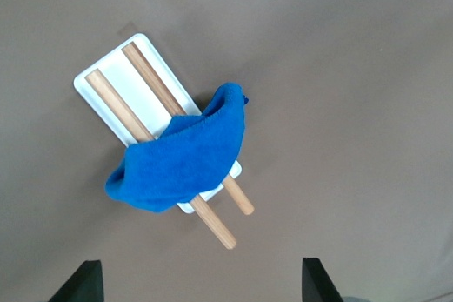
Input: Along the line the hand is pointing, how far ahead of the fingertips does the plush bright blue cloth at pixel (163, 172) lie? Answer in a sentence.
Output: Only counting the approach direction, the plush bright blue cloth at pixel (163, 172) is forward of the fingertip plane by 5.6 in.
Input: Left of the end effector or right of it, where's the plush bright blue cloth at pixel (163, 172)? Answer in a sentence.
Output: Measured against the claw, the plush bright blue cloth at pixel (163, 172) lies left.
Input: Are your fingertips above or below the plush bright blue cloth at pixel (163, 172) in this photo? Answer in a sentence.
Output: The fingertips appear below the plush bright blue cloth at pixel (163, 172) in the photo.
